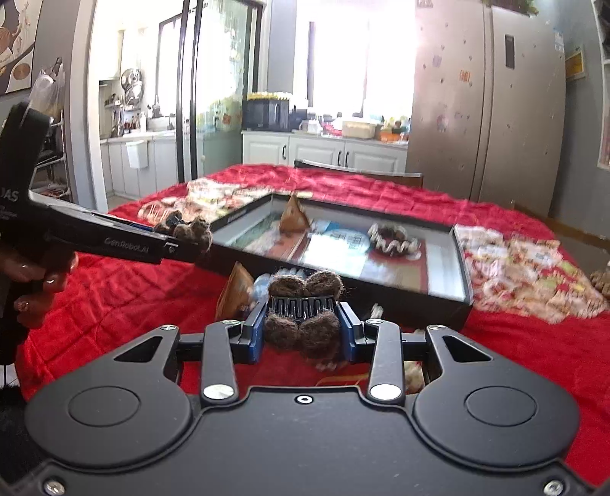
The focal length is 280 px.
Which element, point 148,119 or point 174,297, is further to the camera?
point 148,119

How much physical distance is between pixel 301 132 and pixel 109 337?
203.9 cm

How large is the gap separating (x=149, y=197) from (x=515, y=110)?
1.651 metres

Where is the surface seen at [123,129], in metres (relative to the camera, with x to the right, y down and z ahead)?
(-2.454, -1.504, 3.094)

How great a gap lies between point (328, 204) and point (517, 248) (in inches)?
14.53

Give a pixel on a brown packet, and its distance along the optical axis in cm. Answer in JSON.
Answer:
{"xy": [236, 292], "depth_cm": 24.7}

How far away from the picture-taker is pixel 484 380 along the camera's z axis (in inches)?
2.08

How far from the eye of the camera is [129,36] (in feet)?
8.752

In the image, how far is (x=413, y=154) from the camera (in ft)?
4.663

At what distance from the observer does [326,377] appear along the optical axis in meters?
0.198

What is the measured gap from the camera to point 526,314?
0.256 m

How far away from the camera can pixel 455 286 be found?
0.291 metres

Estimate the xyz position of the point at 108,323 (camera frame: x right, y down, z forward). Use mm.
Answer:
(-195, 83, 226)

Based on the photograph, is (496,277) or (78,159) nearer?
(496,277)

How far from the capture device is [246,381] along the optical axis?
19.0 centimetres

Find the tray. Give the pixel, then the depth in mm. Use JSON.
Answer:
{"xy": [463, 275], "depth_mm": 278}

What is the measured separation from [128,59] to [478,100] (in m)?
4.201

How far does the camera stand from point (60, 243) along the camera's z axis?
4.84 inches

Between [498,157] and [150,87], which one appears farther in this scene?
[150,87]
